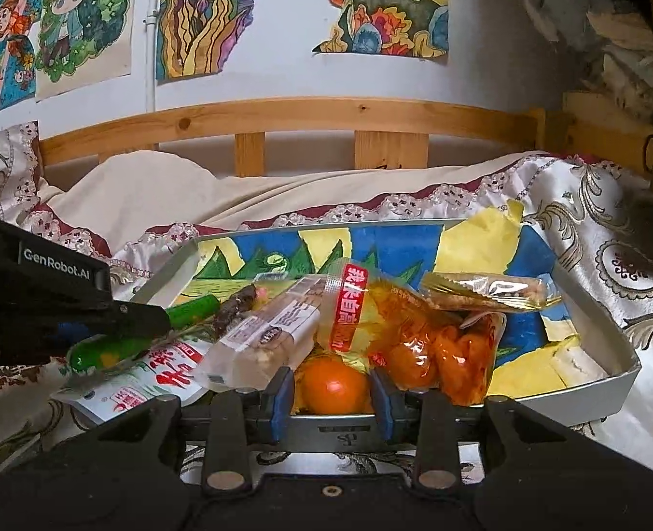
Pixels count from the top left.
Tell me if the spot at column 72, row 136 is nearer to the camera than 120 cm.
Yep.

